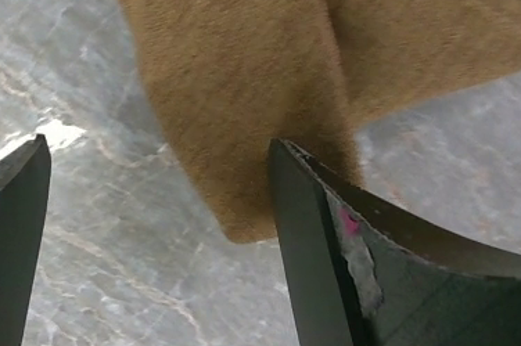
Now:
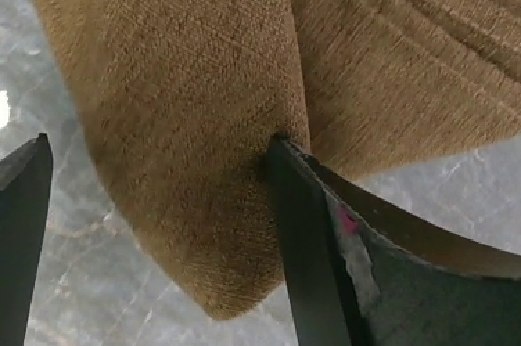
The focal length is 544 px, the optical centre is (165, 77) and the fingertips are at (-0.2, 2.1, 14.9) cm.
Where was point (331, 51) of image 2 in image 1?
out of view
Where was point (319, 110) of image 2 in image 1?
[352, 42]
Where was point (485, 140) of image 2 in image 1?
[511, 68]
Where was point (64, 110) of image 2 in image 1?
[124, 48]
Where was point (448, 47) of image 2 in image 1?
out of view
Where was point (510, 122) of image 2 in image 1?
out of view
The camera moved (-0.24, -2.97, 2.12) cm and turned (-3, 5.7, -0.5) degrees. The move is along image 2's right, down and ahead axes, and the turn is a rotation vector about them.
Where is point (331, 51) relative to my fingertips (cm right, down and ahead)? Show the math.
Same point in image 1: out of view, so can't triangulate
Depth by eye ≈ 15.3 cm
Right of the camera = (x - centre x) × depth / focal length = (331 - 165) × 15.3 / 544 = 4.7 cm
Down from the camera = (y - centre y) × depth / focal length = (51 - 77) × 15.3 / 544 = -0.7 cm
From the fingertips = (right, down, depth) - fingertips = (4.7, -0.7, 15.3) - (-0.2, 2.1, 14.9) = (4.9, -2.8, 0.4) cm
Is that point where the fingertips would close? no
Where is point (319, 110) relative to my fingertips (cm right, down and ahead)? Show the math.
Same point in image 1: (352, 42)
Lens distortion: small
Corrected for the turn = (352, 42) rotated by (3, -5.7, 0.5) degrees = (294, 16)
Shift in y = 16 - 110 = -94 px
Pixels from centre = 16 - 77 = -61 px
Depth = (focal length × move down - pixels from centre × move ahead) / shift = (544 × (-2.97) - (-61) × 2.12) / (-94) = (-1615.68 - (-129.32)) / (-94) = -1486.36 / (-94) = 15.8 cm
Right of the camera = (x - centre x) × depth / focal length = (319 - 165) × 15.8 / 544 = 4.5 cm
Down from the camera = (y - centre y) × depth / focal length = (110 - 77) × 15.8 / 544 = 1.0 cm
From the fingertips = (right, down, depth) - fingertips = (4.5, 1.0, 15.8) - (-0.2, 2.1, 14.9) = (4.7, -1.1, 0.9) cm
Is that point where the fingertips would close? maybe
